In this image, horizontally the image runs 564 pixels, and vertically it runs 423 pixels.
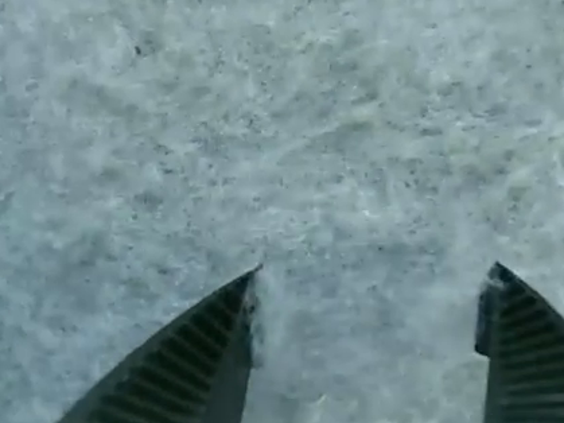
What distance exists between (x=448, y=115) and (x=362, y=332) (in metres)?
0.051

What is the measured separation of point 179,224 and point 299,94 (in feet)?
0.129

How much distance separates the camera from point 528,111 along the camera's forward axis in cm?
12.9

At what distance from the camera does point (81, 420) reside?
0.089 metres

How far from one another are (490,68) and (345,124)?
34mm

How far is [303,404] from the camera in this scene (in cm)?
13.3

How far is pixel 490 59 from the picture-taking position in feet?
0.428

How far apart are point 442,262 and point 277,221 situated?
37 millimetres

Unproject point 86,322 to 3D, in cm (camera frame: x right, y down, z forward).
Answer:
(-4.4, 2.5, 13.8)

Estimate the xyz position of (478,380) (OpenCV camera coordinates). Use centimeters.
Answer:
(4.2, 3.6, 12.8)

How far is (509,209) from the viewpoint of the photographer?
0.423 ft

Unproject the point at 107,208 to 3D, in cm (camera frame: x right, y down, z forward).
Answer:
(-4.0, -0.1, 13.9)

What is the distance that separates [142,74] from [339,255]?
61 mm

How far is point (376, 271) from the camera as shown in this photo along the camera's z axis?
5.18 inches

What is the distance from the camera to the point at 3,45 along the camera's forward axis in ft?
0.468

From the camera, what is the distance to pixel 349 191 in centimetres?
13.3

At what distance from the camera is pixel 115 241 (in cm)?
13.8
